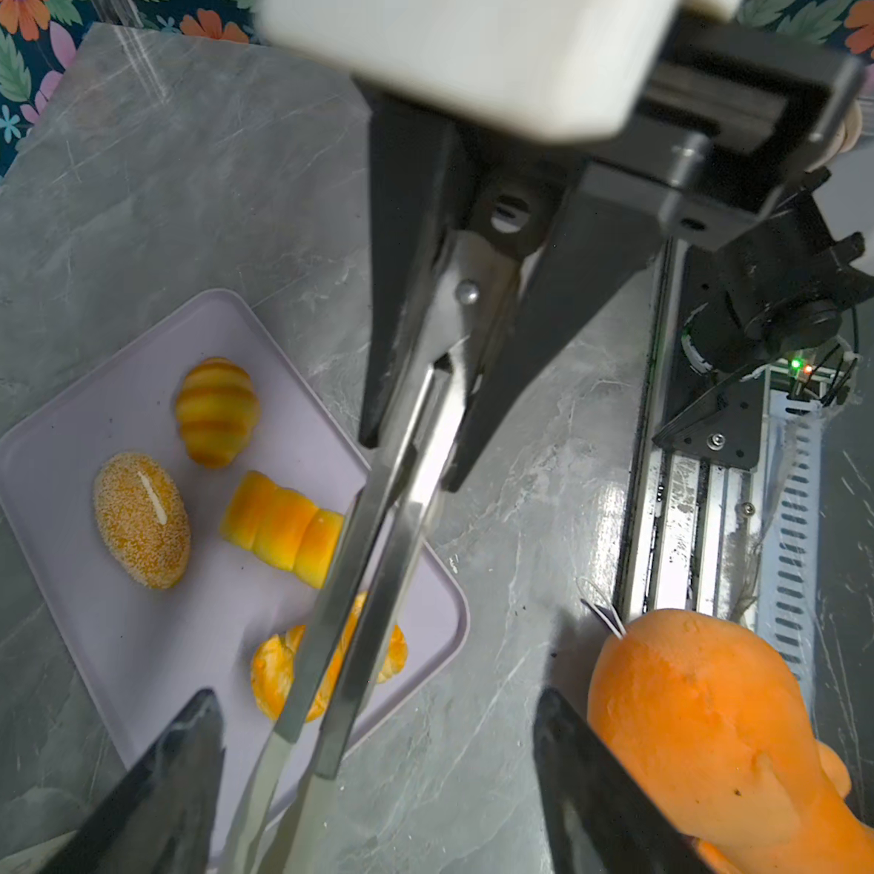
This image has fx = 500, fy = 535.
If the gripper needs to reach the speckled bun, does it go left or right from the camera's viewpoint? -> left
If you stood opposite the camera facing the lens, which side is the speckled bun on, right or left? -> right
